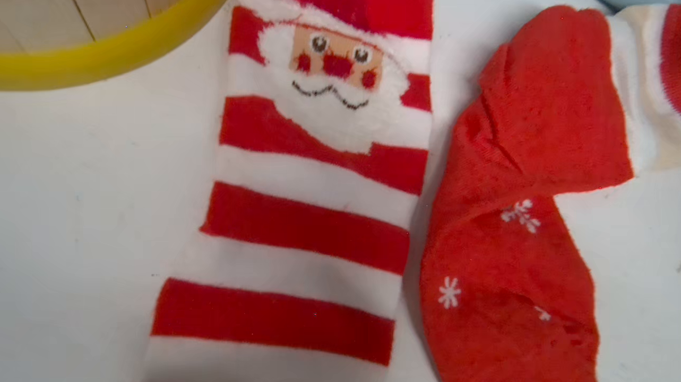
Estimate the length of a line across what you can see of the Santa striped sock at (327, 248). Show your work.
Actual span ≈ 7.0 cm
Endpoints: (201, 227), (405, 261)
Apparent span = √((405 − 201)² + (261 − 227)²) = 207 px
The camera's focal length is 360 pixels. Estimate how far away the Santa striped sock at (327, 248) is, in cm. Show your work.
Depth = focal length × actual span ÷ apparent span = 360 × 7.0 ÷ 207 = 12.2 cm
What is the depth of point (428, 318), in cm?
12.5
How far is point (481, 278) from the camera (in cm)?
13.4
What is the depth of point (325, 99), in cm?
13.4
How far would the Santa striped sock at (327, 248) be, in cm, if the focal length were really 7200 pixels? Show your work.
Depth = focal length × actual span ÷ apparent span = 7200 × 7.0 ÷ 207 = 243.5 cm
